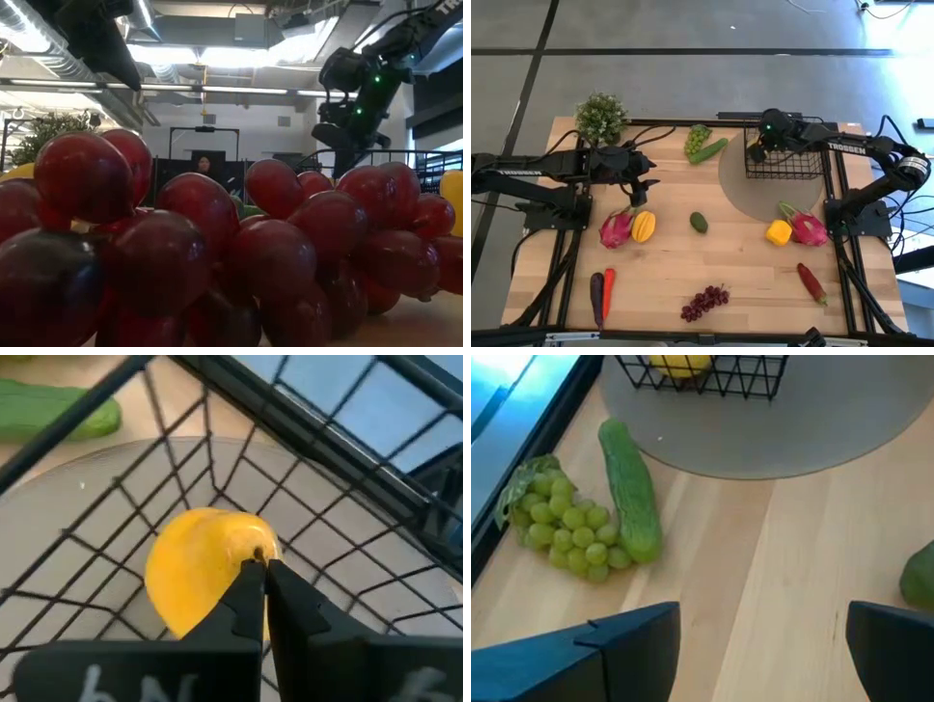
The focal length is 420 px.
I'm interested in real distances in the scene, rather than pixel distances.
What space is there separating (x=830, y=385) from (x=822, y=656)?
0.300 metres

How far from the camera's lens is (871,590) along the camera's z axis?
31.6cm

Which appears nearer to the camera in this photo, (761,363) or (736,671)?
(736,671)

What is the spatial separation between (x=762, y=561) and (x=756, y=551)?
0.41 inches

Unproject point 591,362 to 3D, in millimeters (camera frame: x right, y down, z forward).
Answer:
(-136, -205, 537)

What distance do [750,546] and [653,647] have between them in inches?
10.92

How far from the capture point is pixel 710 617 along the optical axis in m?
0.327

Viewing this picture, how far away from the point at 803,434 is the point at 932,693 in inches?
14.87

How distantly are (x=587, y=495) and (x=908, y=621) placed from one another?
1.242ft

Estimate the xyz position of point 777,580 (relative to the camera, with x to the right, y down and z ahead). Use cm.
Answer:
(6.1, 4.2, 33.5)

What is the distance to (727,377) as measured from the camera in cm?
48.5

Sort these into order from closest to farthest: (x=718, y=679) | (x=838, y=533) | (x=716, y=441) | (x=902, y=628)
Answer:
(x=902, y=628)
(x=718, y=679)
(x=838, y=533)
(x=716, y=441)

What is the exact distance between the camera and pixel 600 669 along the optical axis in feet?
0.202

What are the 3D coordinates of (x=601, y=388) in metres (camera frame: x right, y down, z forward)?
(-0.120, -0.166, 0.519)

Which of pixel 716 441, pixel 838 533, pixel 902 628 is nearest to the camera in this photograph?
pixel 902 628

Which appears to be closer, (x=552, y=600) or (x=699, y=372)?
(x=552, y=600)

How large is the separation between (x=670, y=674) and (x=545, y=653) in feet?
0.148

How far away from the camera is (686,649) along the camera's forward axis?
0.315 meters

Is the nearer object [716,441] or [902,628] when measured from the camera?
[902,628]

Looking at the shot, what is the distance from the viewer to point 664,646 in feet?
0.306

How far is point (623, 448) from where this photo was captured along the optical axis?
0.407m

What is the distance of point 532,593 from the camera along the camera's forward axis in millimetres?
368

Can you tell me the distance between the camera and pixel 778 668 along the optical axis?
295 millimetres
